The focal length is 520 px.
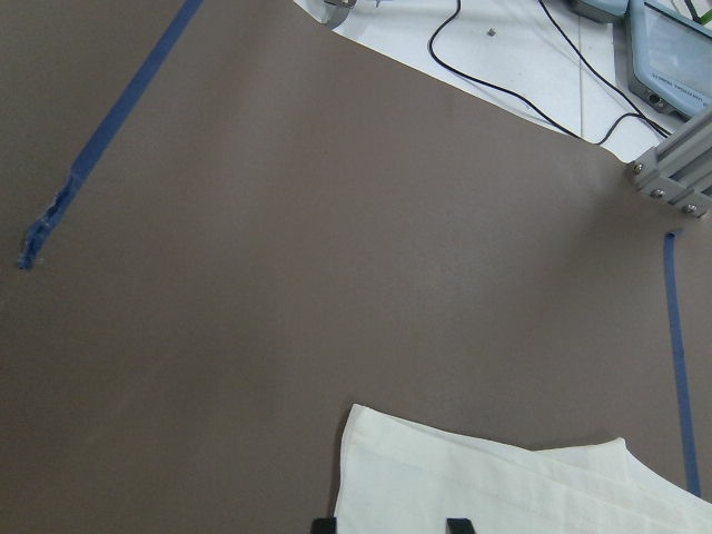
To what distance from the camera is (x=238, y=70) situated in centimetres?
34.5

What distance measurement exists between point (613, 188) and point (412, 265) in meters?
0.209

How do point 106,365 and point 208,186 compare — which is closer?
point 106,365

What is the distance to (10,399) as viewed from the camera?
0.718ft

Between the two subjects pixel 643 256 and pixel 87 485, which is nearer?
pixel 87 485

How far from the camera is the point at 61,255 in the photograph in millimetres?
253

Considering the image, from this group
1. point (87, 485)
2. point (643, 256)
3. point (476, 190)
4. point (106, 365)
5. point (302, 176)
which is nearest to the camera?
point (87, 485)

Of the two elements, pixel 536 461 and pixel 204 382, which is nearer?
pixel 204 382

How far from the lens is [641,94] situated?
0.701m

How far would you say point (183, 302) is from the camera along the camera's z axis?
0.862 ft

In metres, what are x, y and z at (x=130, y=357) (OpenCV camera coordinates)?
(-0.106, 0.041, 0.243)

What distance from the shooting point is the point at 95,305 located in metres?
0.248

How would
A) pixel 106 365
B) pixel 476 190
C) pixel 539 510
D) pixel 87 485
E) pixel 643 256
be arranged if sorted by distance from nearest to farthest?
pixel 87 485 < pixel 106 365 < pixel 539 510 < pixel 476 190 < pixel 643 256

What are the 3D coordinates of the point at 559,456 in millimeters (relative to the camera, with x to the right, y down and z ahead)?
(115, 106, 293)

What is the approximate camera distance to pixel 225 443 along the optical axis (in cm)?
23.9

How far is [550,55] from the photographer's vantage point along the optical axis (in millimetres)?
679

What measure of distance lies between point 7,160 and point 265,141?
13.9 cm

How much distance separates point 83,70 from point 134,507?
245mm

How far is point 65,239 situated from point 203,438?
0.121 m

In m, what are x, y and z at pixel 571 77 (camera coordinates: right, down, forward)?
(0.279, -0.251, 0.672)

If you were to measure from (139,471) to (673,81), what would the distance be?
2.621ft

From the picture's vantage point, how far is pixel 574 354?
0.330 m

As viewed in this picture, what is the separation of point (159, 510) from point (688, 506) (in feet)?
0.975
